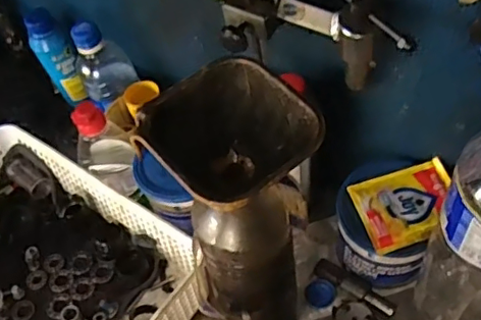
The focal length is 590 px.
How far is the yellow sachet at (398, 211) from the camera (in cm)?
56.2
